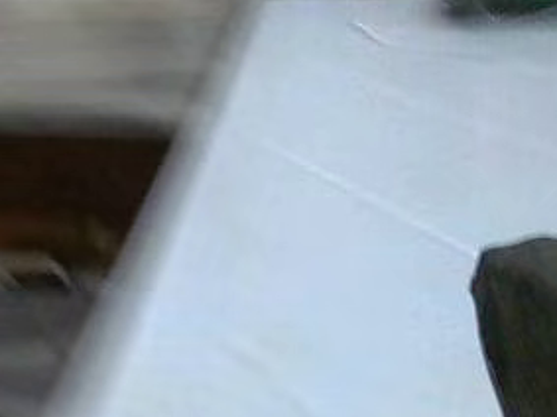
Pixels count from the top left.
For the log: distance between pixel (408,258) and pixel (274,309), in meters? 0.064 meters
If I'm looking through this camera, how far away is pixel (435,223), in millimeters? 341 millimeters
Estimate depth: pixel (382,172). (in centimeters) 38.9 centimeters
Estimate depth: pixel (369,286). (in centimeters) 29.3 centimeters
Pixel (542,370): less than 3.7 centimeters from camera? no
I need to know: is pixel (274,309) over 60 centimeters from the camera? no
